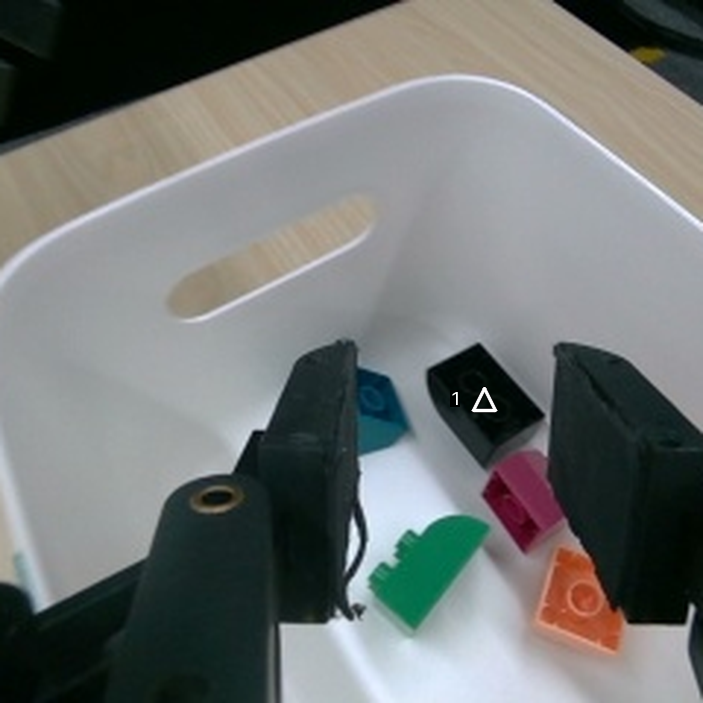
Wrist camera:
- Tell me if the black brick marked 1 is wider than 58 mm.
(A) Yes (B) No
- B
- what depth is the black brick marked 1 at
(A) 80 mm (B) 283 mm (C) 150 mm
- B
